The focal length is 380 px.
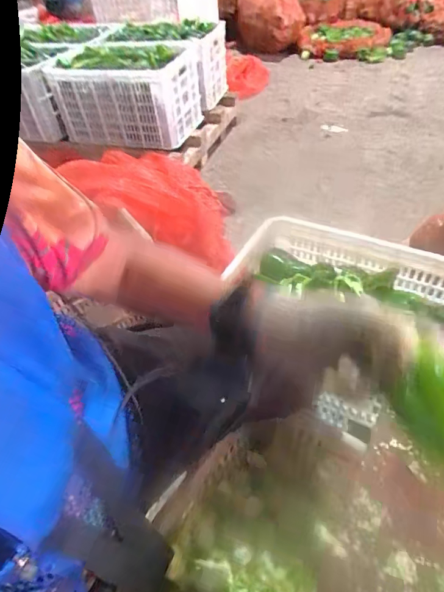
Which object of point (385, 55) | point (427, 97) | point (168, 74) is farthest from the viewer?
point (385, 55)

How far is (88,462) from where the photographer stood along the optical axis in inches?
14.09

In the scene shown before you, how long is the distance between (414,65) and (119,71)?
1.849 meters

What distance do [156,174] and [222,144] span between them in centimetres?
66.5

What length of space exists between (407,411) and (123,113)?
1.413 meters

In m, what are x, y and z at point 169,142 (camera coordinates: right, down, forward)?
(-0.196, -0.576, 1.436)

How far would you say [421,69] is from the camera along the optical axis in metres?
2.203

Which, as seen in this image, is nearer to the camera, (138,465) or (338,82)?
(138,465)

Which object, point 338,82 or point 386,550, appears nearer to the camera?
point 386,550

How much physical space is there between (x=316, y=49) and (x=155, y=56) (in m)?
1.491

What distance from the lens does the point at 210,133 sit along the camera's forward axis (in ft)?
5.364

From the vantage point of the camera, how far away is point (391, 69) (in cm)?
223.6

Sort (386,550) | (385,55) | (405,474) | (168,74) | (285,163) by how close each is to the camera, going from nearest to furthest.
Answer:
(386,550) → (405,474) → (168,74) → (285,163) → (385,55)

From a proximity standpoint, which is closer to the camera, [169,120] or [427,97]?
[169,120]

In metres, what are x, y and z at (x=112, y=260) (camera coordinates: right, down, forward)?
(-0.110, -0.035, 0.384)

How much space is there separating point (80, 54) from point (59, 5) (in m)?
1.160

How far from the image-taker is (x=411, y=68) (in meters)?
2.217

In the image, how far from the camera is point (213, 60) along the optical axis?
149.1cm

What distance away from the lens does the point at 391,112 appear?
1.896 meters

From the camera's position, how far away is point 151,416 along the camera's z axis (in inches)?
18.29

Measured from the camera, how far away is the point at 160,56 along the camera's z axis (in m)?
1.334

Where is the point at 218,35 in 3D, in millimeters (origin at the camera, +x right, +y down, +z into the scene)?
(-15, -976, 1432)

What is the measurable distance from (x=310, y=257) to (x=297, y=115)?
1312mm
